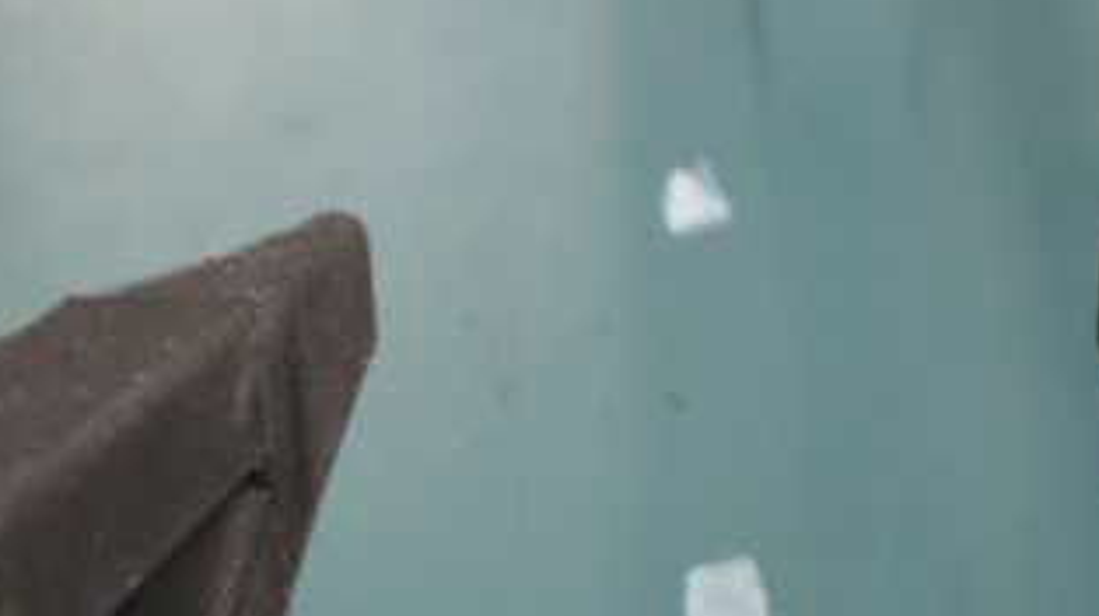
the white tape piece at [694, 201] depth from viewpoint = 13.2 inches.
